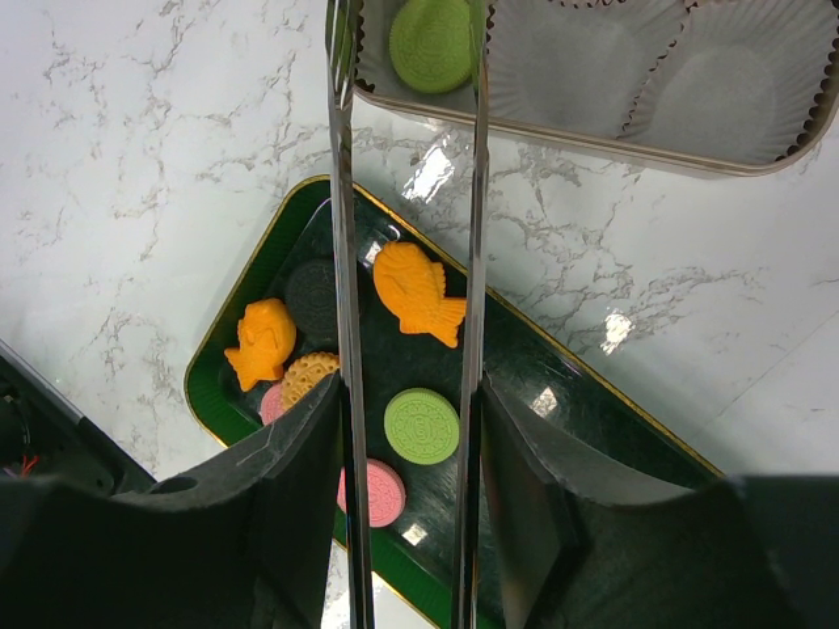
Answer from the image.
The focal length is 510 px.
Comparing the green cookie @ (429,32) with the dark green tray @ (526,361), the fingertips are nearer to the dark green tray.
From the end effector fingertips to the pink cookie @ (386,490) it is 17.9 cm.
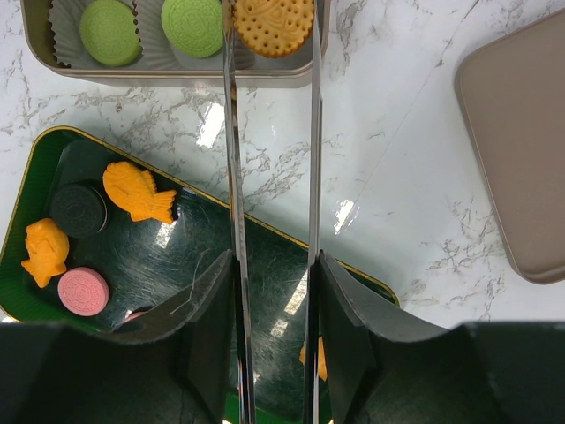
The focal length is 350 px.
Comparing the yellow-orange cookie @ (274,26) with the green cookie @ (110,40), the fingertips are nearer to the yellow-orange cookie.
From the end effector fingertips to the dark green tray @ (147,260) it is 18.4 cm.
